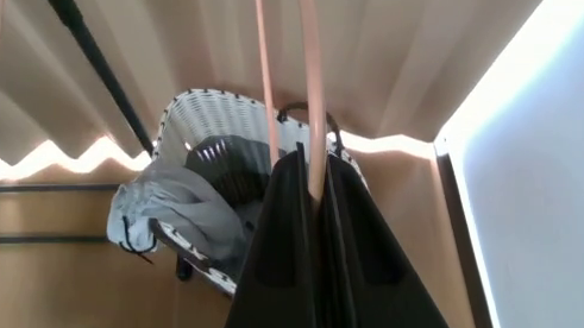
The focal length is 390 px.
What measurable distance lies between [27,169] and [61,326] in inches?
18.15

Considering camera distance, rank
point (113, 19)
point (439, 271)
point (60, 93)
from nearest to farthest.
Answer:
point (113, 19) < point (60, 93) < point (439, 271)

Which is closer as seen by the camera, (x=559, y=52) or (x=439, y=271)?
(x=559, y=52)

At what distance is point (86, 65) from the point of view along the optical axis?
824 mm

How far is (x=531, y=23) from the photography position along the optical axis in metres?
0.81

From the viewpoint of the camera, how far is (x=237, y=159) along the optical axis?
0.97 meters

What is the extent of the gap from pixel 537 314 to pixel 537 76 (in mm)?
520

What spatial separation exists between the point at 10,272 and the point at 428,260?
45.85 inches

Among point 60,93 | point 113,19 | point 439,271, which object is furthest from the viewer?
point 439,271

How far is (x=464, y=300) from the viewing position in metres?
1.09

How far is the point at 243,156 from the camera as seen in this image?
3.142 ft

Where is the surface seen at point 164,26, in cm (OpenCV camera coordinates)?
(-25.3, -27.2, 76.9)

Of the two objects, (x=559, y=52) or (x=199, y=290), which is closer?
(x=559, y=52)

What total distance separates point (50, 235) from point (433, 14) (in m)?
1.11

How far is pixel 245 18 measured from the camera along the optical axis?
0.79m

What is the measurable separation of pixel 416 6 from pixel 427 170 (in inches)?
23.40

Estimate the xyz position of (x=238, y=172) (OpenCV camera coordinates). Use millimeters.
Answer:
(-143, 25, 1024)

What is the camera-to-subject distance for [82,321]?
0.95 metres

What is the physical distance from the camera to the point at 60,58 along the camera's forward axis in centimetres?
79.2

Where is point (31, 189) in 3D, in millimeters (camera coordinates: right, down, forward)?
(-751, 74, 1079)

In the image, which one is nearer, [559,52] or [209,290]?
[559,52]

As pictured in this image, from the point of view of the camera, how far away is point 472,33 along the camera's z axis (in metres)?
0.85

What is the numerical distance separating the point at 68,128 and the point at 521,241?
1.15 metres
